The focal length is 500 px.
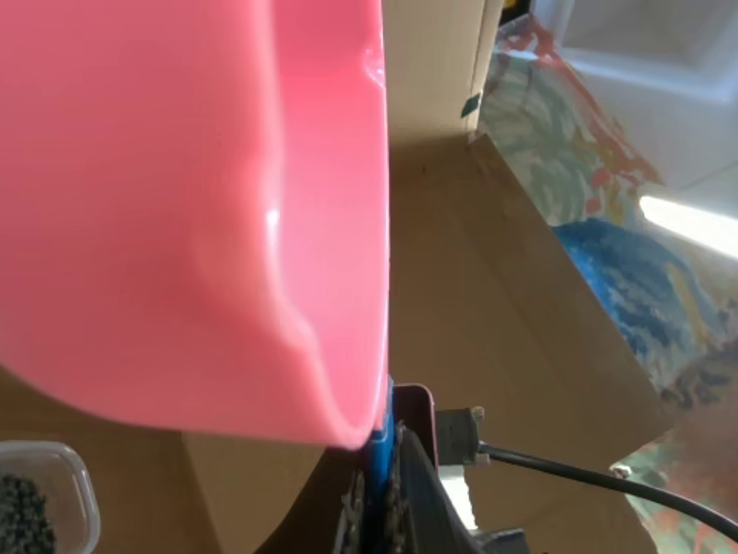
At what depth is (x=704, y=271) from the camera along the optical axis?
248.8cm

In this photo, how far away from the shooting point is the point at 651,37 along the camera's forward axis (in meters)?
2.645

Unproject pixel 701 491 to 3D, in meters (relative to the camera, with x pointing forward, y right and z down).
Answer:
(2.167, 1.486, 0.958)

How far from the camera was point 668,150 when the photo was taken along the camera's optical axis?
259.0 cm

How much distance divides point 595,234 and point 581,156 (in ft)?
1.540

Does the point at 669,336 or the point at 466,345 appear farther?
the point at 669,336

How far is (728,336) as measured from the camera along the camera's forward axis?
2.379 m

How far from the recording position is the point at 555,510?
82.7 centimetres

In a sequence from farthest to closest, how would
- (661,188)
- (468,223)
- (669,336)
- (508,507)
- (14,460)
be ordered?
1. (661,188)
2. (669,336)
3. (468,223)
4. (508,507)
5. (14,460)

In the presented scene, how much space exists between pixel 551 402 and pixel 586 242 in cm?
193.5

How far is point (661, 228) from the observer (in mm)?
2579

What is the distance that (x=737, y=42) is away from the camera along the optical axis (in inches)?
89.94

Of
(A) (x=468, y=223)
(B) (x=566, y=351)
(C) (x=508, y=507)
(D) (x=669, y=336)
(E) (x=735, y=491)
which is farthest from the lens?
(D) (x=669, y=336)

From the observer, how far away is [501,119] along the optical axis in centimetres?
287.3

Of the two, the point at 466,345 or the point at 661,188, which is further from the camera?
the point at 661,188

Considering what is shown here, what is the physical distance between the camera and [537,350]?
922mm

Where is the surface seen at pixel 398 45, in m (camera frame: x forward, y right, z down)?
(0.760, 0.046, -0.353)

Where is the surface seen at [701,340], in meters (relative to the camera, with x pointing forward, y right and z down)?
(2.394, 1.635, 0.314)

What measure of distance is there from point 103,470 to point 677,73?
3.004 meters

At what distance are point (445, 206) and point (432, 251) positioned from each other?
0.332 ft

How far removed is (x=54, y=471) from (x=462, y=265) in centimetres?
72.8

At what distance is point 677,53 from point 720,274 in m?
1.164

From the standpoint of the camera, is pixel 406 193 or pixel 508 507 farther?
pixel 406 193
